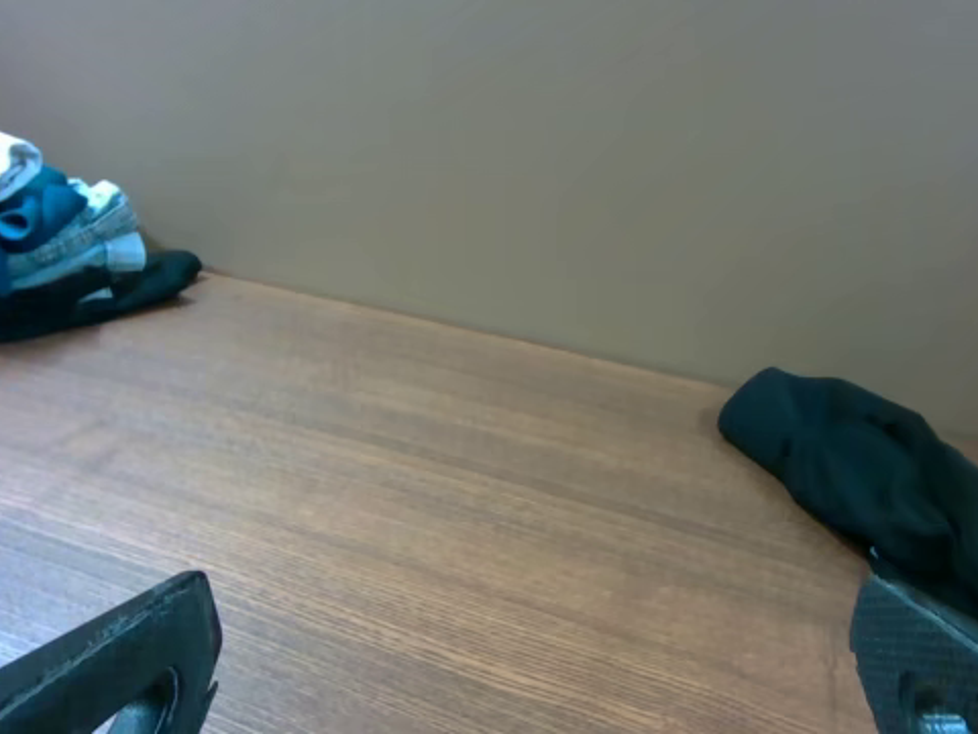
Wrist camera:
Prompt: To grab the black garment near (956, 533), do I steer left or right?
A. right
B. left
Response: A. right

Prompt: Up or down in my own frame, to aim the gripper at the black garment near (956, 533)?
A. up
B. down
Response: B. down

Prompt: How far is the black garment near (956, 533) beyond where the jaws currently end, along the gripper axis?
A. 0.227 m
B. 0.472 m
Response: A. 0.227 m

